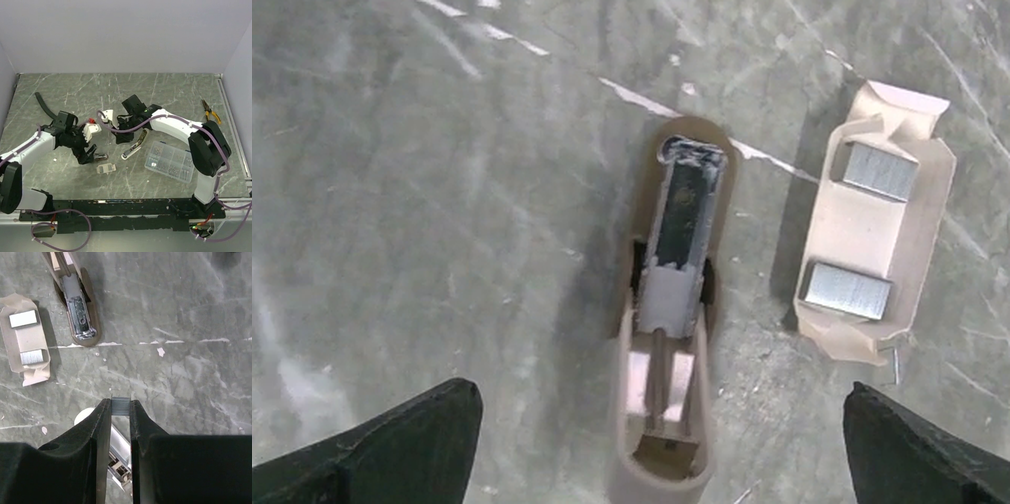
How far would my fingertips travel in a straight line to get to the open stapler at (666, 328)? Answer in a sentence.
From the end effector fingertips to the open stapler at (666, 328) it is 1.3 in.
